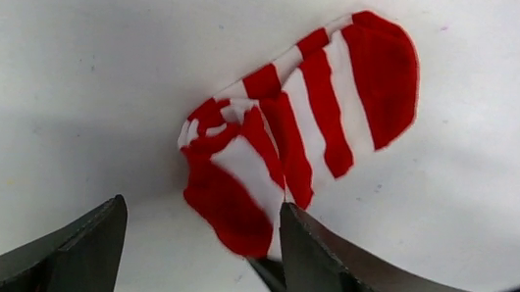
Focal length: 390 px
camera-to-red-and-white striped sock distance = 173 mm
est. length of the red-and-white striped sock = 131 mm
